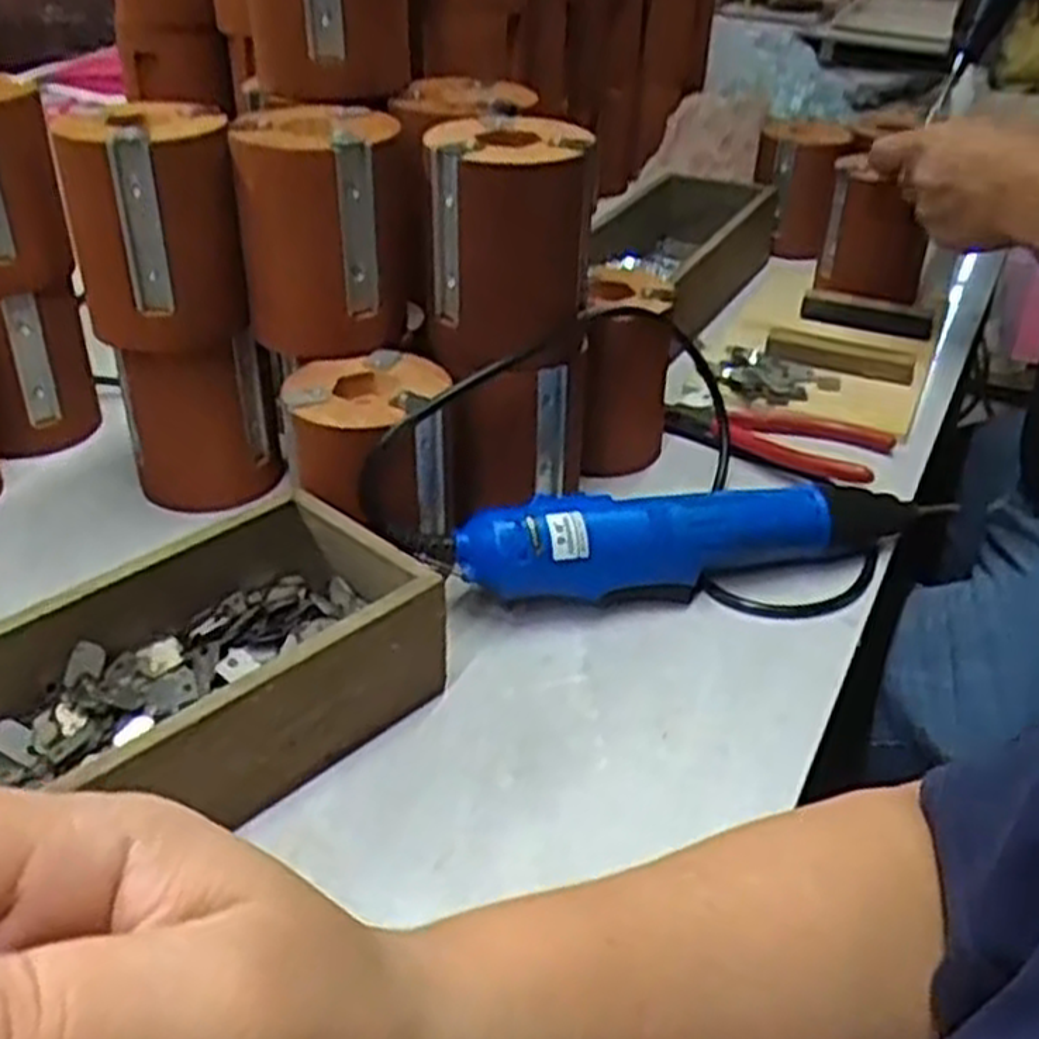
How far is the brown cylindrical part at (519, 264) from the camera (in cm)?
51.8
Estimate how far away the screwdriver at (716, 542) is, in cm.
53.4
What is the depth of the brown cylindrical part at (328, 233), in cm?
52.4
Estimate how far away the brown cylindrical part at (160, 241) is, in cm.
52.6
